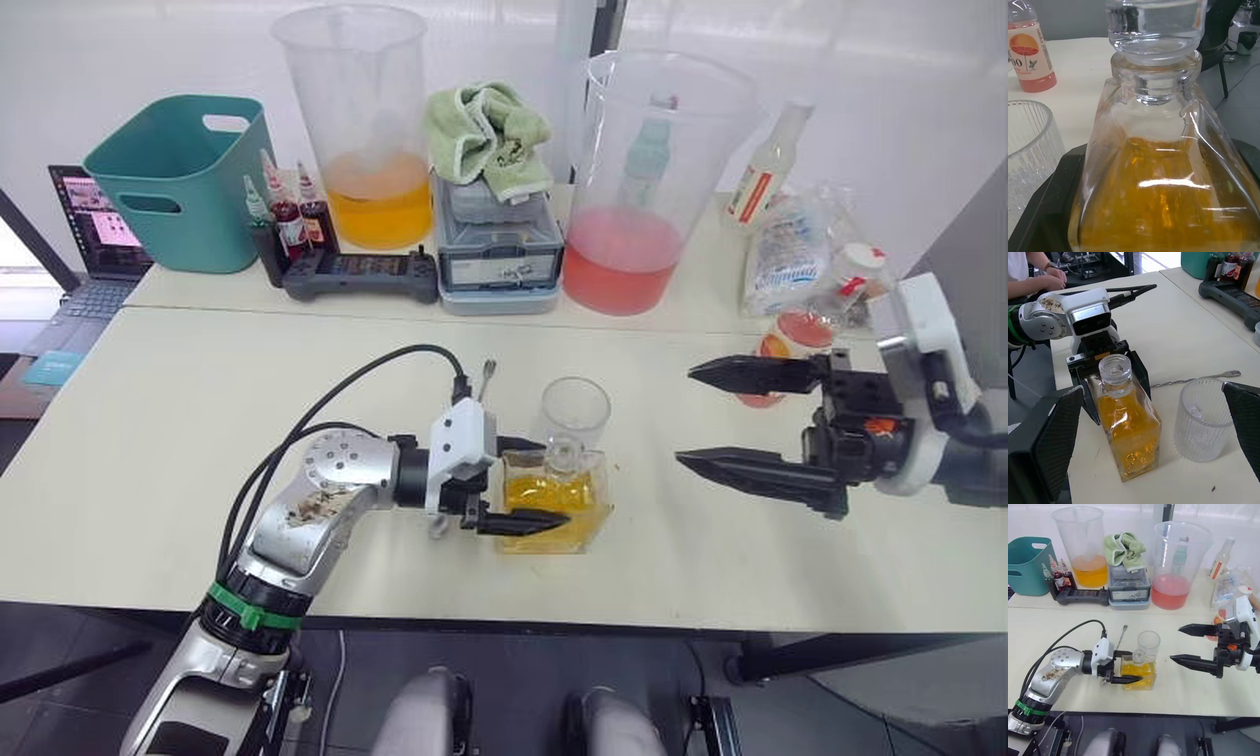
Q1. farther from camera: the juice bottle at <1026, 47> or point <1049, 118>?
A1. the juice bottle at <1026, 47>

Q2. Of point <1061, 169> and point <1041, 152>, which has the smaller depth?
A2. point <1061, 169>

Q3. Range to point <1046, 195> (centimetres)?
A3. roughly 6.0 centimetres

